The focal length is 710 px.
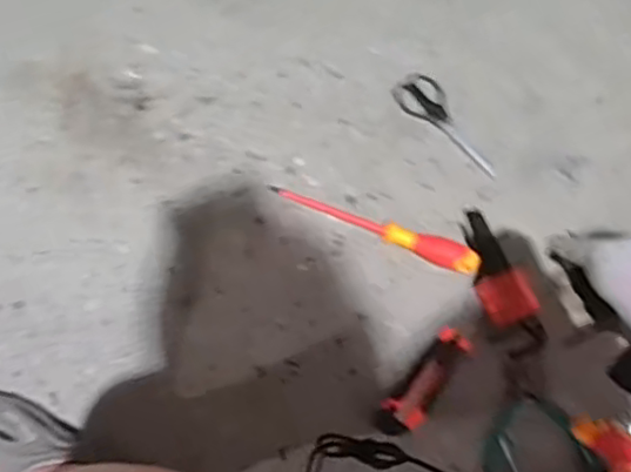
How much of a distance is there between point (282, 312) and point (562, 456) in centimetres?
33.1

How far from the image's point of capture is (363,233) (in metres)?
0.87

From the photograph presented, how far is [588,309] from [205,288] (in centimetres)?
40.1

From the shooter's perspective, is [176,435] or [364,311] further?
[176,435]

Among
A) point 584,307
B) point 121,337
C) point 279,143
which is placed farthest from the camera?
point 279,143

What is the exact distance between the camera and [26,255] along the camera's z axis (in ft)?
2.63

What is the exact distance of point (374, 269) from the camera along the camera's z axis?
86.4cm

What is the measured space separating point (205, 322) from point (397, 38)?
1.518 ft

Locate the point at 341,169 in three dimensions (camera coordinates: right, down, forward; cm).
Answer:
(3.0, -8.5, 90.1)

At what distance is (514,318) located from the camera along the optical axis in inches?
33.87

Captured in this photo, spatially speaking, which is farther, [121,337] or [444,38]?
[444,38]

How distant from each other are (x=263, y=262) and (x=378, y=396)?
0.20 m

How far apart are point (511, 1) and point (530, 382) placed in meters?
0.50

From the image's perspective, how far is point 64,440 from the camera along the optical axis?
708mm

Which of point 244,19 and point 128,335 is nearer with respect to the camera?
point 128,335

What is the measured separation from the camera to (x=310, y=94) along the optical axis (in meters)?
0.92

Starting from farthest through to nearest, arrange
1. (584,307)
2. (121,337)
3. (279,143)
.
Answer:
1. (279,143)
2. (121,337)
3. (584,307)

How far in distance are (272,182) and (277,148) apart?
46 millimetres

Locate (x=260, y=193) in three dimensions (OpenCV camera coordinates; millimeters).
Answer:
(-70, -54, 872)

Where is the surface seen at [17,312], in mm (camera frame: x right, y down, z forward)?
(-344, 90, 789)

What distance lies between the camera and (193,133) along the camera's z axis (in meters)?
0.88

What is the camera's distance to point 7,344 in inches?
30.76

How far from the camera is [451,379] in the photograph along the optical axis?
84.4 cm
